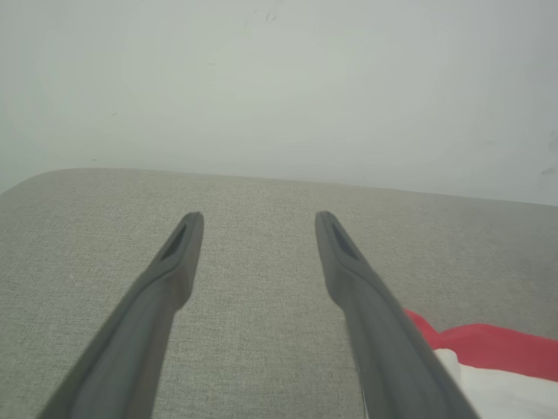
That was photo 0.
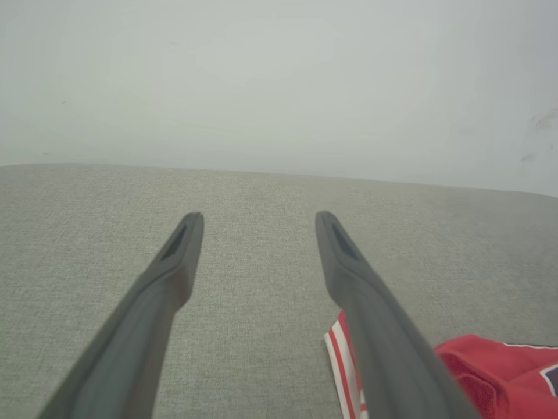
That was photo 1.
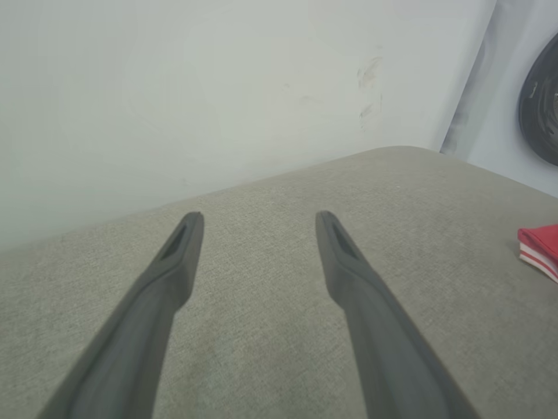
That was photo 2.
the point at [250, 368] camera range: 6.9 inches.
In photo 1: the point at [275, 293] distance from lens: 10.1 inches.
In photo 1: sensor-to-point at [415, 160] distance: 26.7 inches.
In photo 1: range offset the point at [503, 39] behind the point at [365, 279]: 18.7 inches.
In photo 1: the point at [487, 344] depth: 9.3 inches.
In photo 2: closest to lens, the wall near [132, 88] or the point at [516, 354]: The point at [516, 354].
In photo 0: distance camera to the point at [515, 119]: 25.3 inches.
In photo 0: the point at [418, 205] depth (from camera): 18.6 inches.
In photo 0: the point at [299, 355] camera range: 9.3 inches.
